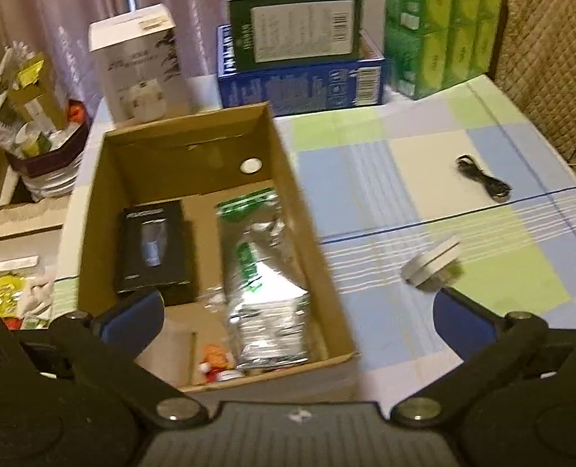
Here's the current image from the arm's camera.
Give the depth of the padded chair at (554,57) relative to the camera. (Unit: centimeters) about 80.1 centimeters
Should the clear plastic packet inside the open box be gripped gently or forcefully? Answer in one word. Gently
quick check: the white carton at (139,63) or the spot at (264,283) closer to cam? the spot at (264,283)
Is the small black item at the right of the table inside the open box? No, it's on the table.
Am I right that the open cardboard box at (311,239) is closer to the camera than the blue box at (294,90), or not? yep
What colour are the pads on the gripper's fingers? Dark blue
